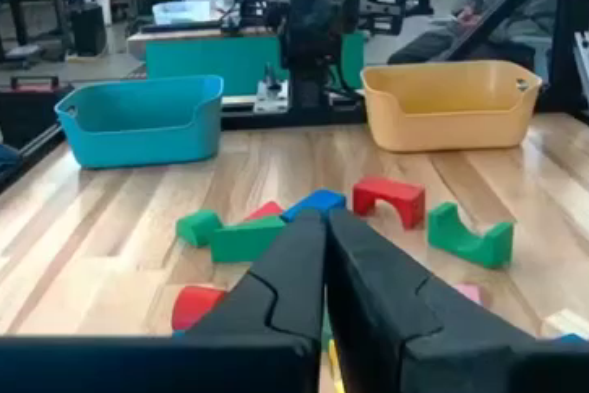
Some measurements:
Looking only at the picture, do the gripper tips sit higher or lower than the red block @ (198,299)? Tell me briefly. In the picture, the gripper tips appear higher than the red block @ (198,299).
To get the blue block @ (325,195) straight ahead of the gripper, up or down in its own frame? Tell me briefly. Go down.
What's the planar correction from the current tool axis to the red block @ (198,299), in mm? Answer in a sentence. The move is 67 mm to the left and 174 mm down.
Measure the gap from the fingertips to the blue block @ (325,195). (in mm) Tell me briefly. Around 377 mm, I'd say.
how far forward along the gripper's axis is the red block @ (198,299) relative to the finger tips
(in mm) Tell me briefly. Something like 212 mm.
